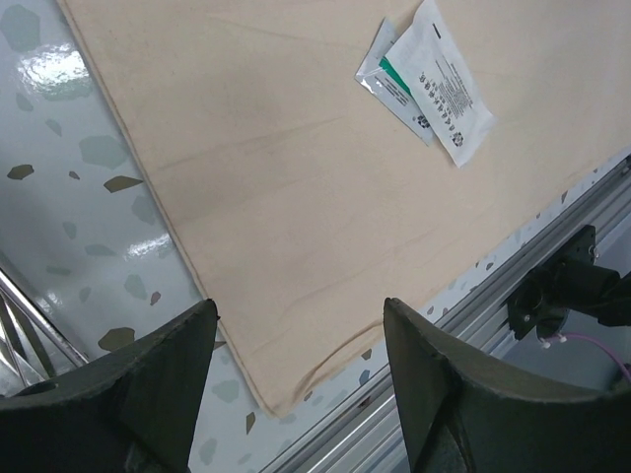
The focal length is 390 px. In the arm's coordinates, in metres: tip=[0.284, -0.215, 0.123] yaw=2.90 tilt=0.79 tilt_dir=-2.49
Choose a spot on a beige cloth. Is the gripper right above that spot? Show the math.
Beige cloth: at (310, 209)
Spot straight below the gripper: (213, 242)
Error right in the picture ≈ 0.070 m
Error up in the picture ≈ 0.014 m
Picture right, in the arm's axes = (cos(yaw), sin(yaw)) = (cos(2.90), sin(2.90)) = (-0.971, 0.239)
Picture up, in the arm's axes = (-sin(yaw), cos(yaw)) = (-0.239, -0.971)
Move = error right × picture right + error up × picture up = 0.070 × (-0.971, 0.239) + 0.014 × (-0.239, -0.971) = (-0.071, 0.003) m
Goal = tip + move = (0.284, -0.215) + (-0.071, 0.003) = (0.213, -0.212) m
Distance to move = √((-0.071)² + 0.003²) = 0.071 m
Lined up (within 0.02 m)? 0.071 ≥ 0.02, so no
